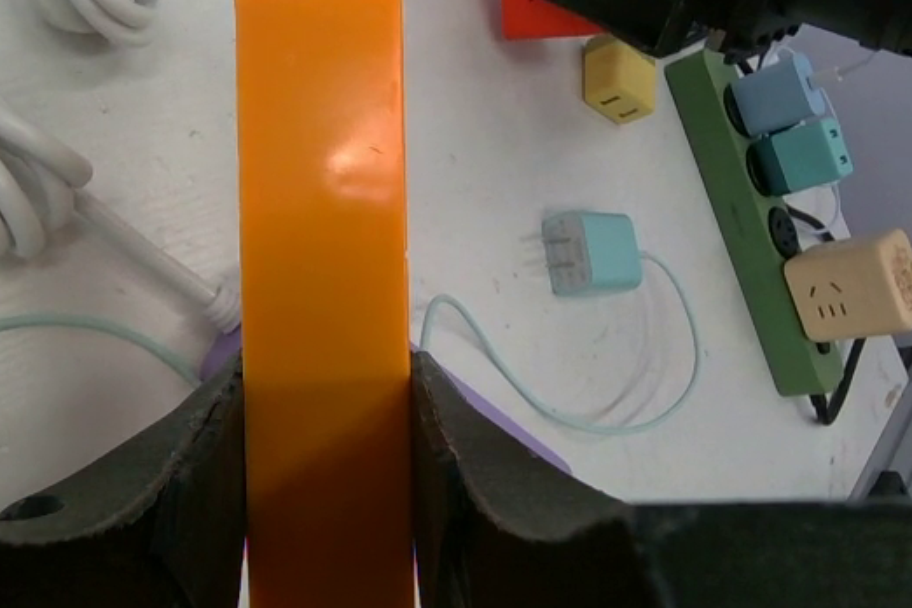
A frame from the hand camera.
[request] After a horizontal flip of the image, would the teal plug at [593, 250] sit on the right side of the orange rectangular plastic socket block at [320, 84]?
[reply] no
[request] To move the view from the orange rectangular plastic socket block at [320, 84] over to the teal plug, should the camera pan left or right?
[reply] right
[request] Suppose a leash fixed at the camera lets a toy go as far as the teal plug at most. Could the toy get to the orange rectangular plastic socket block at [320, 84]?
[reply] yes
